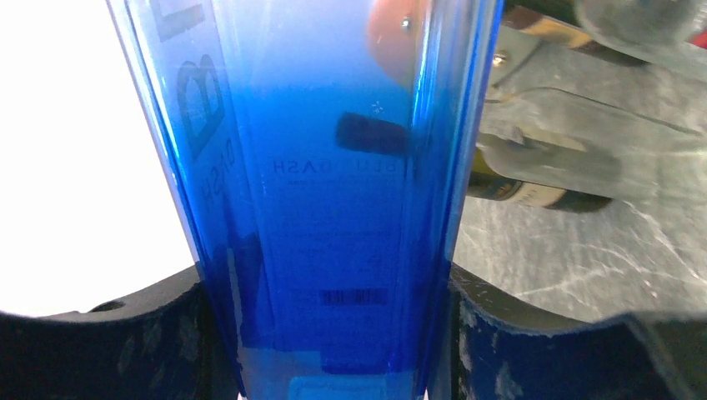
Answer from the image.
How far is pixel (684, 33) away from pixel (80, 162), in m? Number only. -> 0.680
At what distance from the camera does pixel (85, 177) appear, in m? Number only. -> 0.525
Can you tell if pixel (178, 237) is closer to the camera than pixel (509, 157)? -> no
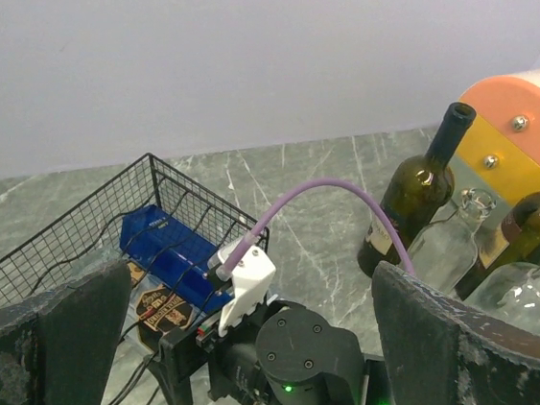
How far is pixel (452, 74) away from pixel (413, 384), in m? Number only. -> 0.834
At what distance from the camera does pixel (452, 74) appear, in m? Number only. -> 0.816
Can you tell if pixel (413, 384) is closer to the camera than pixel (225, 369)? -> yes
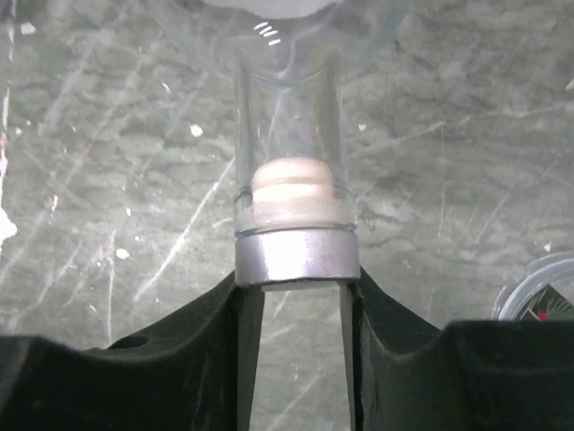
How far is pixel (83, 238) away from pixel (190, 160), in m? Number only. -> 0.091
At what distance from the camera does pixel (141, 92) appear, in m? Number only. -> 0.247
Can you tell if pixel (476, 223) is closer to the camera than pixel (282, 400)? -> yes
